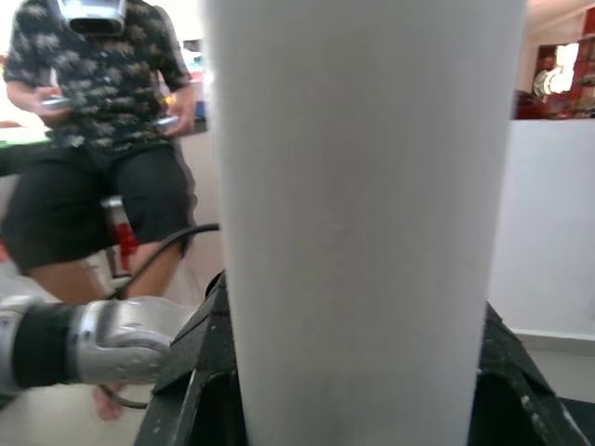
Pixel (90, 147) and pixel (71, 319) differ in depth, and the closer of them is pixel (71, 319).
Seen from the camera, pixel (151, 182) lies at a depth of 108.5 centimetres.
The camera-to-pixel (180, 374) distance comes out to 6.2 centimetres.
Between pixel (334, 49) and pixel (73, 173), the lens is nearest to pixel (334, 49).
